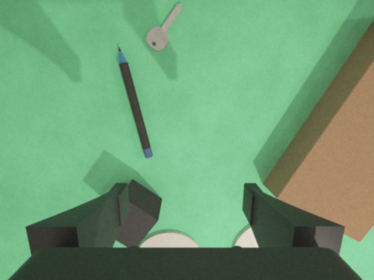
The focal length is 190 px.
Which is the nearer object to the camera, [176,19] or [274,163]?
[176,19]

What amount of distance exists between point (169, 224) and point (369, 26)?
0.300 meters

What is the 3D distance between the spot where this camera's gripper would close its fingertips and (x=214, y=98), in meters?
0.118

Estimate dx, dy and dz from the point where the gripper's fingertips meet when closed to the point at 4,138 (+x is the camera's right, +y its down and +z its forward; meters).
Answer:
(-0.194, -0.038, 0.081)

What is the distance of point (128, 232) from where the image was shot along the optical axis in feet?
0.613

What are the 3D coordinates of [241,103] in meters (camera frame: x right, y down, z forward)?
(0.059, -0.039, 0.207)

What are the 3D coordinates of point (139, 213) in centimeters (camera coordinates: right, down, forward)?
(-4.5, 7.0, 18.3)

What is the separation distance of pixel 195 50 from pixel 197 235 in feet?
0.701

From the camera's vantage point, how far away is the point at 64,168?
21.5 cm

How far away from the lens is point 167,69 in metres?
0.197

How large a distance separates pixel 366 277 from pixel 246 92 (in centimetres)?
30.2

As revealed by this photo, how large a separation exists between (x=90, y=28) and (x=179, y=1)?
90 millimetres

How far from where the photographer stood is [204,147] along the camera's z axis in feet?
0.708

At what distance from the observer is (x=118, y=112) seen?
0.671 feet

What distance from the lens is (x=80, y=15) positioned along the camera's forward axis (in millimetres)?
185

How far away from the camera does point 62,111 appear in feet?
0.664

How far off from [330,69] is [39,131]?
12.41 inches

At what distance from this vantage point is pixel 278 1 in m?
0.188

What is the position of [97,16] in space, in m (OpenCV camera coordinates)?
(-0.086, -0.119, 0.186)

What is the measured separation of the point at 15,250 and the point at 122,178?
16.2 centimetres

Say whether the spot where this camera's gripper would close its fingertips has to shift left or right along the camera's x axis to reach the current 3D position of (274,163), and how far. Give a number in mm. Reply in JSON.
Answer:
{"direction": "right", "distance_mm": 102}

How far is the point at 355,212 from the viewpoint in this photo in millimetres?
199
